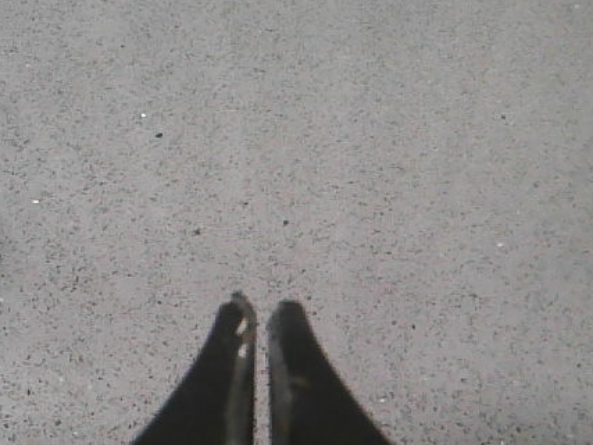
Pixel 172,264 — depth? roughly 0.440 m
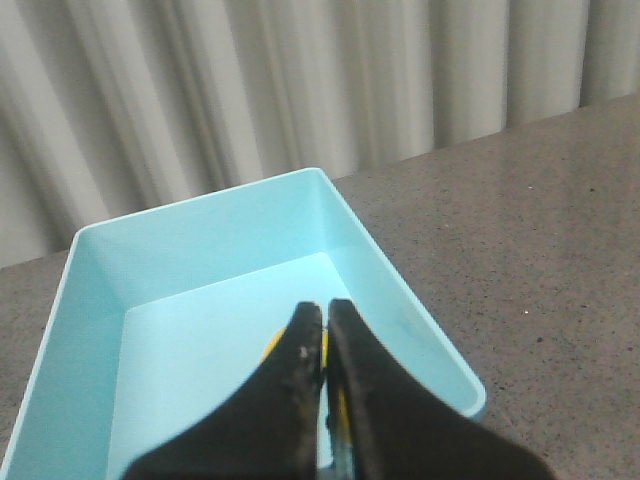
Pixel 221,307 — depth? roughly 0.486 m
